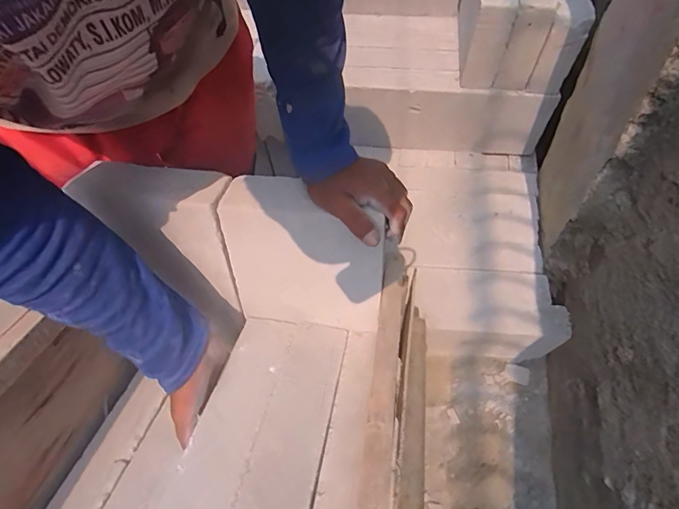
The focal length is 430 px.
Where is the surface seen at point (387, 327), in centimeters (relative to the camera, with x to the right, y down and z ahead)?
(5.8, 8.9, 52.2)

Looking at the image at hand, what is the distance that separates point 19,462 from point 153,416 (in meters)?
0.18

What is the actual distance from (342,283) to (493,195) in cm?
67.2

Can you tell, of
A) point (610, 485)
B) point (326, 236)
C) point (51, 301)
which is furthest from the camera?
point (610, 485)

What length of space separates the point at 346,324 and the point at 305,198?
0.602 ft

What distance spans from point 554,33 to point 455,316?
0.61 meters

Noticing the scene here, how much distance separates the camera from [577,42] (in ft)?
2.83

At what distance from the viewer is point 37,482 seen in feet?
1.95

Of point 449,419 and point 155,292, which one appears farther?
point 449,419

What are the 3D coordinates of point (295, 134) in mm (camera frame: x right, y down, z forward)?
(-50, -137, 488)

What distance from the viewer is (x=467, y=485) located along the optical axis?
0.95 meters

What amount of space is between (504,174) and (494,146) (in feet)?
0.27

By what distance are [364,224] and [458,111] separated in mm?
705

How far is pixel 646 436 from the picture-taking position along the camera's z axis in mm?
597

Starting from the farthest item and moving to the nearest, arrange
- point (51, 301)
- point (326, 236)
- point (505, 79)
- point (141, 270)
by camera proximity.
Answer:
point (505, 79) > point (326, 236) > point (141, 270) > point (51, 301)

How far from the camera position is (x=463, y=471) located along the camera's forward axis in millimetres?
969

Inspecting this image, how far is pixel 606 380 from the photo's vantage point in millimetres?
729

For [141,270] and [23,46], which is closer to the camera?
[23,46]

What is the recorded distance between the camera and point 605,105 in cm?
73.3

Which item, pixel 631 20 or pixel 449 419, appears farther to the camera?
pixel 449 419

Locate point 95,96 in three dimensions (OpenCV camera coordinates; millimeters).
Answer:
(-183, -119, 322)

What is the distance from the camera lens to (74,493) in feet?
2.00

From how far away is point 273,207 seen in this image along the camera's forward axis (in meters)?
0.54
